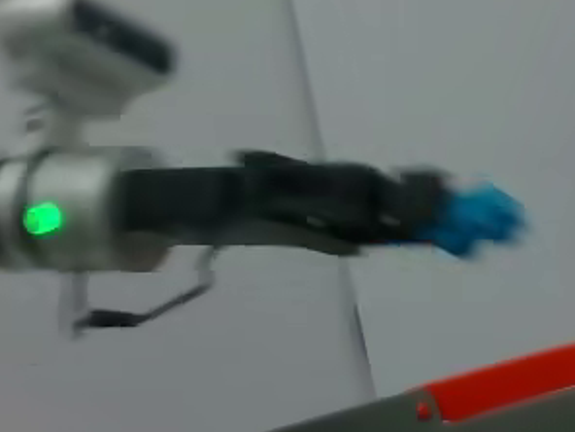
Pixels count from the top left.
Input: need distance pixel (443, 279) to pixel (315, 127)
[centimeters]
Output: approx. 18.5 cm
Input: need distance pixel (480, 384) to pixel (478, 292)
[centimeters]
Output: approx. 17.6 cm
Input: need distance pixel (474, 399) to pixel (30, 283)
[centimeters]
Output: approx. 36.4 cm
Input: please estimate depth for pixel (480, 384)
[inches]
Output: approx. 26.7 in
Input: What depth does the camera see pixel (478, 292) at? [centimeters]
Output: approx. 84.7 cm
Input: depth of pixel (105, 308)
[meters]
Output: approx. 0.898 m
